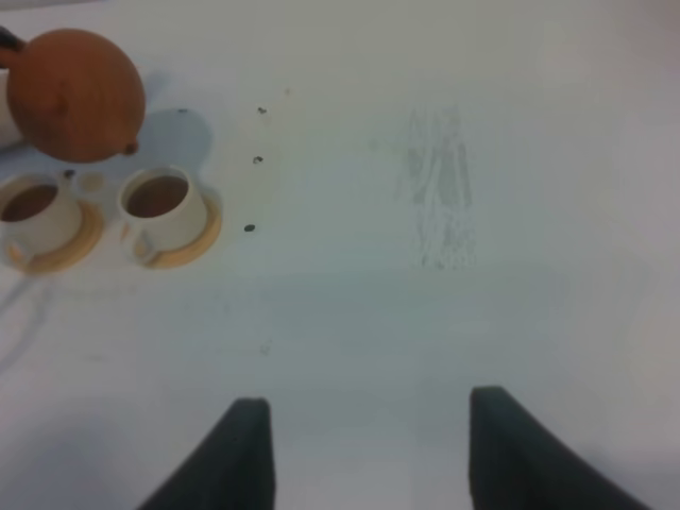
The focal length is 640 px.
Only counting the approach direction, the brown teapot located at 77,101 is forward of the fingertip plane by 32.4 centimetres.
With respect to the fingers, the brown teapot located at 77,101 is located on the left.
